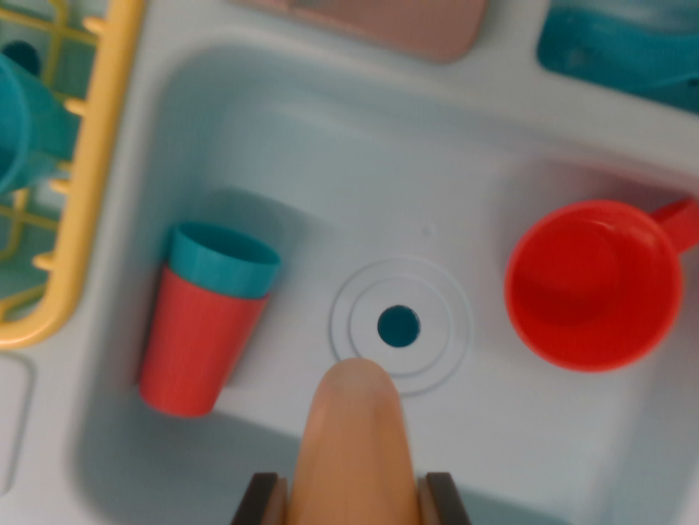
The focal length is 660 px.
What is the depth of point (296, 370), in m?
0.284
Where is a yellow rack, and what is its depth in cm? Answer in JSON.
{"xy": [93, 175], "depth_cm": 20.8}
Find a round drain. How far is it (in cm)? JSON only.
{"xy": [399, 326], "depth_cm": 28.0}
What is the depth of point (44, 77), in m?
0.268
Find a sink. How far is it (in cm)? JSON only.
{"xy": [328, 164], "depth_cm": 27.0}
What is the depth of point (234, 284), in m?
0.241
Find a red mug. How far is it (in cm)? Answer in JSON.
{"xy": [592, 284], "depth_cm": 26.5}
